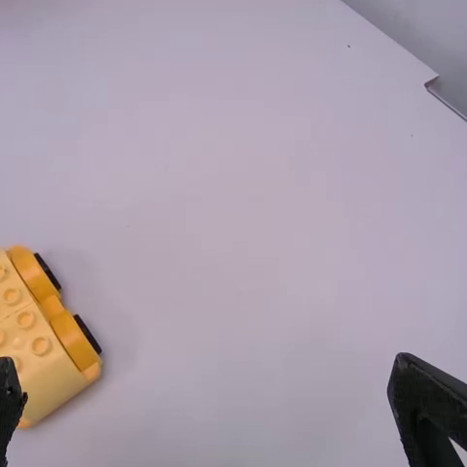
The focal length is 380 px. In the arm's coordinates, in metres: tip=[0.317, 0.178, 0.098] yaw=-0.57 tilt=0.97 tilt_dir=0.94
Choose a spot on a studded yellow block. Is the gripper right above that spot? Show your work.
Studded yellow block: at (1, 308)
Going straight down, the gripper lands at: (184, 420)
Offset right in the image ≈ -0.095 m
Offset up in the image ≈ 0.048 m
Image right, in the arm's axes = (cos(yaw), sin(yaw)) = (cos(-0.57), sin(-0.57)) = (0.842, -0.540)
Image up, in the arm's axes = (-sin(yaw), cos(yaw)) = (0.540, 0.842)
Move = offset right * image right + offset up * image up = -0.095 * (0.842, -0.540) + 0.048 * (0.540, 0.842) = (-0.054, 0.092) m
Target = tip + move = (0.317, 0.178) + (-0.054, 0.092) = (0.263, 0.270) m
Distance to move = sqrt((-0.054)^2 + 0.092^2) = 0.107 m
Lined up (within 0.02 m)? 0.107 >= 0.02, so no
